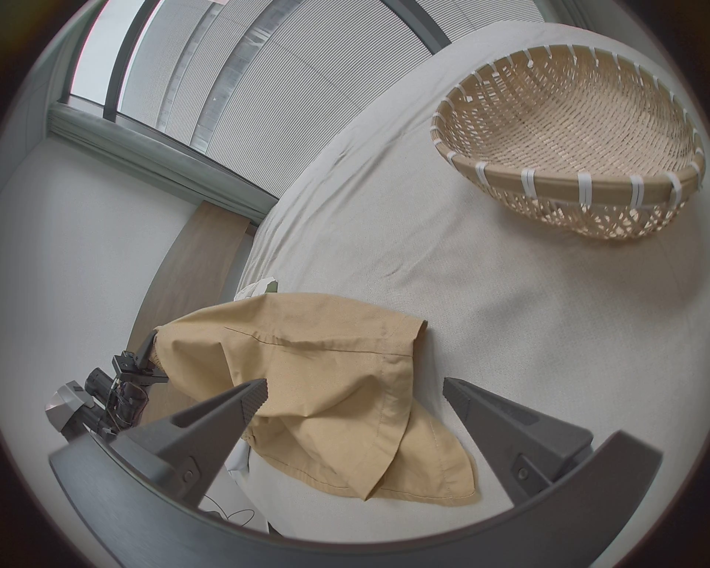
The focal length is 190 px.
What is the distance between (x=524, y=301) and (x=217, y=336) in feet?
1.05

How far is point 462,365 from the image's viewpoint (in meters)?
0.13

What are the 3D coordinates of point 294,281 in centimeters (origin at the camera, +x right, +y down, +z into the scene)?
(-14.1, -0.7, 44.2)

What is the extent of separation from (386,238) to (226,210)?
144.1cm

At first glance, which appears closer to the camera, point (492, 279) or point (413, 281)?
point (492, 279)

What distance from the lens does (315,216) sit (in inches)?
19.19

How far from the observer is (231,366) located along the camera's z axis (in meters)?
0.19

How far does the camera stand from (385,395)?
0.13 metres

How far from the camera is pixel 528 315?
4.20 inches

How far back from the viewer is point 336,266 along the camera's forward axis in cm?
32.7

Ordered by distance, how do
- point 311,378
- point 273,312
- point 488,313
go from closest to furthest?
point 488,313 < point 311,378 < point 273,312

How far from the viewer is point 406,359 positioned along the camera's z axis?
0.13m

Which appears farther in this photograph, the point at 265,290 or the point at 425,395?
the point at 265,290

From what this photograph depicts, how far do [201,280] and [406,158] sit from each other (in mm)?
1166

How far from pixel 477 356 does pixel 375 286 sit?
143 mm

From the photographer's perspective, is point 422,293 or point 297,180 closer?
point 422,293

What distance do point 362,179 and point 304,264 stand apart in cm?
22.8

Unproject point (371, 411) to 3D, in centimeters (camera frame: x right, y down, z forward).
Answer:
(1.3, 10.3, 13.9)

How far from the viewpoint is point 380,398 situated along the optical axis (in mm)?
132

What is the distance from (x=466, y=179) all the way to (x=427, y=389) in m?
0.23

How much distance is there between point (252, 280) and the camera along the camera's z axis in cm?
78.0

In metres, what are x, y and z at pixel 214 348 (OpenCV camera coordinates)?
(-0.176, 0.080, 0.201)

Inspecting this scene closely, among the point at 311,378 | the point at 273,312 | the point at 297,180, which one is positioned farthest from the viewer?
the point at 297,180
